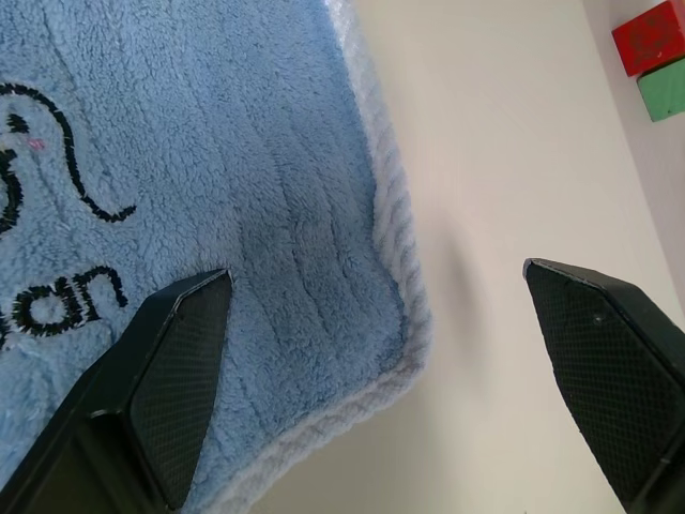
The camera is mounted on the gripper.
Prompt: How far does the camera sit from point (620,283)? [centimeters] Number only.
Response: 7.4

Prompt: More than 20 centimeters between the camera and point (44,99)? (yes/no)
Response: no

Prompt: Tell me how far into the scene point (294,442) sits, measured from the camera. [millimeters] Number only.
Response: 97

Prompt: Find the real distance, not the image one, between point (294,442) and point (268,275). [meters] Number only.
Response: 0.040

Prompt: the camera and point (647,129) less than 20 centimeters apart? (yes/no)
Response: no

